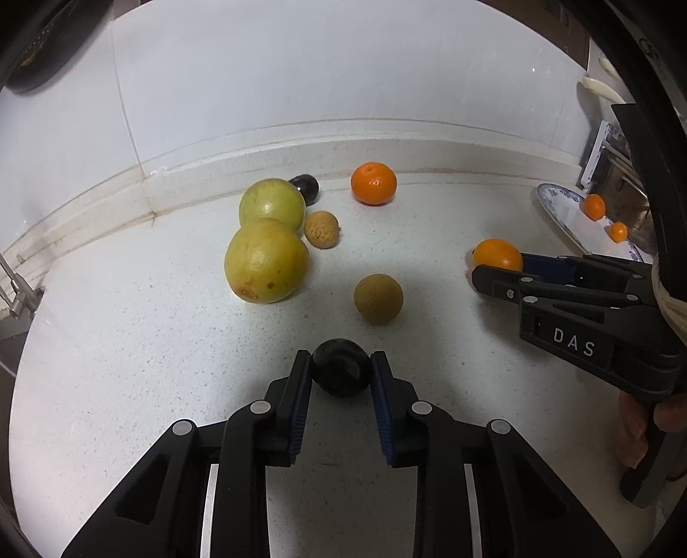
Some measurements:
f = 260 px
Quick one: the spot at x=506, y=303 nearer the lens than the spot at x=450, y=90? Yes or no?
yes
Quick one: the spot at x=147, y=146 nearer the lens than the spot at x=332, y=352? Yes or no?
no
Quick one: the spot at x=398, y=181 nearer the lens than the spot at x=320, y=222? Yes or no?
no
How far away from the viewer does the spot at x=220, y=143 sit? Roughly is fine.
212 millimeters
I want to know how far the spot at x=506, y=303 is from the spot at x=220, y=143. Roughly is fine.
284 millimeters
